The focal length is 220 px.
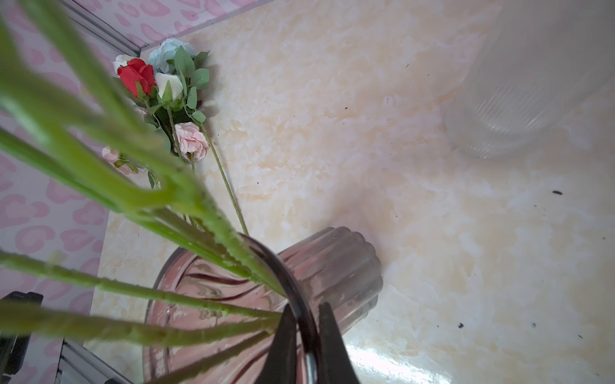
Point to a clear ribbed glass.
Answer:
[519, 100]

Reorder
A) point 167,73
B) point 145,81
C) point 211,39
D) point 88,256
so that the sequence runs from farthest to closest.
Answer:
point 88,256 → point 211,39 → point 167,73 → point 145,81

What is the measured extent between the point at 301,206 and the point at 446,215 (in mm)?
181

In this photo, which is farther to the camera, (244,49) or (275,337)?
(244,49)

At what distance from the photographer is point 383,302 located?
257 mm

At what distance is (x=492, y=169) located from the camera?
0.232 metres

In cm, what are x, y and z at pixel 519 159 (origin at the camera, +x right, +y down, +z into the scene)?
(22.3, -3.2, 22.4)

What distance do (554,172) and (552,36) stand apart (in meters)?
0.169

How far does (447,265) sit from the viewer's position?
0.236m

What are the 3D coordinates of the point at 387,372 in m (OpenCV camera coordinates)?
(0.094, 0.192, 0.245)

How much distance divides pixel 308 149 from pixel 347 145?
0.193ft

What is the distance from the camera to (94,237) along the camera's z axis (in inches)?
22.86

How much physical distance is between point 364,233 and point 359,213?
2.5 cm

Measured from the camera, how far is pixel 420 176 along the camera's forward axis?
0.260 meters

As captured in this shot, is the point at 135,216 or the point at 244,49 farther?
the point at 244,49

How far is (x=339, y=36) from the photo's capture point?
0.333 metres

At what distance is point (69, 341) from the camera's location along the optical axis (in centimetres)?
51.8

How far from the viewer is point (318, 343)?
0.255 feet
